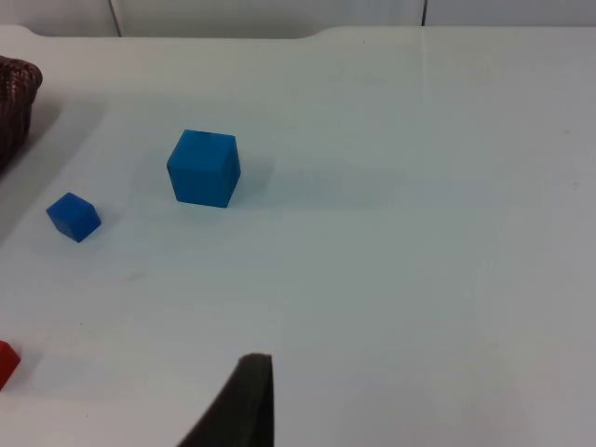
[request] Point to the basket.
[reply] (x=19, y=93)
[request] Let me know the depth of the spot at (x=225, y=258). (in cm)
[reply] Approx. 49.6 centimeters.
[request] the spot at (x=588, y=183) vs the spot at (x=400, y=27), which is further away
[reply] The spot at (x=400, y=27).
